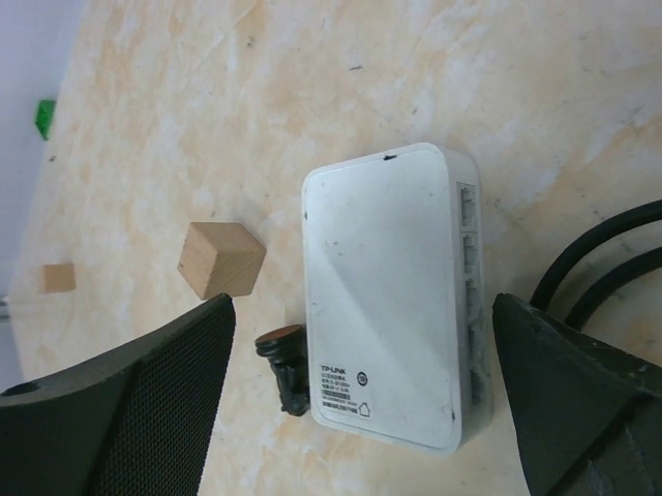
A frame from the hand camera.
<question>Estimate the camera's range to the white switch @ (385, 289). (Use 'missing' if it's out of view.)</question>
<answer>Approximately 6.1 inches.</answer>
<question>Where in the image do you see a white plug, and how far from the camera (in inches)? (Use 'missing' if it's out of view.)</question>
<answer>missing</answer>
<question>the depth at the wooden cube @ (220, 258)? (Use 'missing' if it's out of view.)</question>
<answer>Roughly 8.7 inches.</answer>
